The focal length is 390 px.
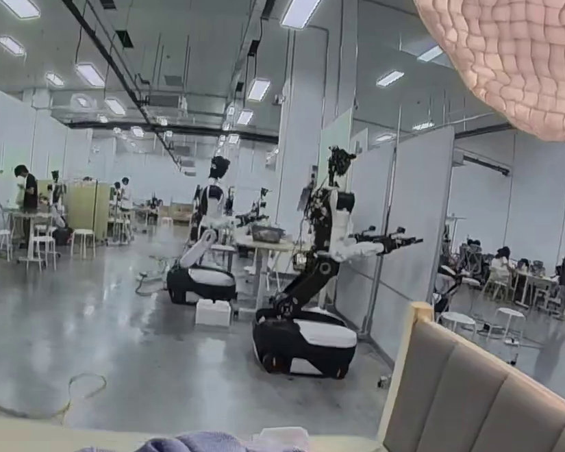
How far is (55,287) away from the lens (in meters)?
3.70

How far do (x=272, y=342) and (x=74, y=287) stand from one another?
8.490 ft

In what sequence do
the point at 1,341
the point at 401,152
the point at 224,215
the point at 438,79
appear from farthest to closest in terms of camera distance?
1. the point at 438,79
2. the point at 224,215
3. the point at 401,152
4. the point at 1,341

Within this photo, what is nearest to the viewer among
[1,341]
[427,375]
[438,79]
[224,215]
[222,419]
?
[427,375]

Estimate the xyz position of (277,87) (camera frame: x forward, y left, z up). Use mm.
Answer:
(6799, 27, 2485)

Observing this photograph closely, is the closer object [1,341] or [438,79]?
[1,341]

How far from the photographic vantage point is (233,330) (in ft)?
10.41

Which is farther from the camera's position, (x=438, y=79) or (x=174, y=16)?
(x=438, y=79)

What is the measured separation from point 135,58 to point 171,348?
21.671 feet

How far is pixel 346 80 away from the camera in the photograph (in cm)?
595.1

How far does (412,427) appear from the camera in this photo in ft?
2.62

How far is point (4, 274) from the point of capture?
3920 millimetres

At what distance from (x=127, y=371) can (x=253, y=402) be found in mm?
800

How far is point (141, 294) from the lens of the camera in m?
3.92

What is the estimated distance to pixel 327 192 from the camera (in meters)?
2.46

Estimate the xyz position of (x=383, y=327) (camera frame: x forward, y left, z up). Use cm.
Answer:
(310.7, -85.3, -80.4)

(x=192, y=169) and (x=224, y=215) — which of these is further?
(x=192, y=169)

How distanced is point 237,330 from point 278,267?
131.9 centimetres

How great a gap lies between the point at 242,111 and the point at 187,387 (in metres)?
6.03

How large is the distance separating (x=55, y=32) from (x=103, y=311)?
5572mm

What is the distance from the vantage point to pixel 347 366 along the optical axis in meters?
2.47

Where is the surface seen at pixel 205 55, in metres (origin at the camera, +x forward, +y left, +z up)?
(7.301, 1.380, 3.438)

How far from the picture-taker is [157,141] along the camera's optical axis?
6.92 meters
